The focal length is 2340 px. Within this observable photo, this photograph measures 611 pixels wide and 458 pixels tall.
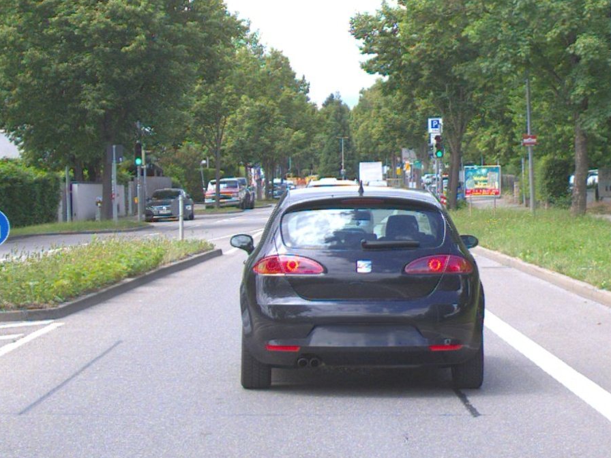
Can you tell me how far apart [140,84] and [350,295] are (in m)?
63.9

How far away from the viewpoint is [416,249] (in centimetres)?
1576

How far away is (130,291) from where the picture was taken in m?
28.7

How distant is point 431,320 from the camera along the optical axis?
50.9ft

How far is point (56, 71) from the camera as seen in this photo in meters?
78.9

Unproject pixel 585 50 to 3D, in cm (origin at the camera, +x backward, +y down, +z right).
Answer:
(-6794, -516, 815)

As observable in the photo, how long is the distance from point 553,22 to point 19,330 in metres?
41.6

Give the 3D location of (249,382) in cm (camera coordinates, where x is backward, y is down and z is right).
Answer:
(-1711, 112, -41)

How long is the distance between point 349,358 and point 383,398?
55 cm

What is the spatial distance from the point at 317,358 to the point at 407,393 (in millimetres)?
992

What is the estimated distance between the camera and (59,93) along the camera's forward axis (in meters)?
78.9

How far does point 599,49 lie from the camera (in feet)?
201

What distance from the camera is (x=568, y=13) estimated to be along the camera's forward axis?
6325cm

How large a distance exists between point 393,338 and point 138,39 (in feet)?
207

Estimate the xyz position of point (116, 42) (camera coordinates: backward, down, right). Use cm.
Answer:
(-7736, -614, -627)

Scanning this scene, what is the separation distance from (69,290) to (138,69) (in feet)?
174

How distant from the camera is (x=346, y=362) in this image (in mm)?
15394

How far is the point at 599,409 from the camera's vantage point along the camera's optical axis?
49.4 ft
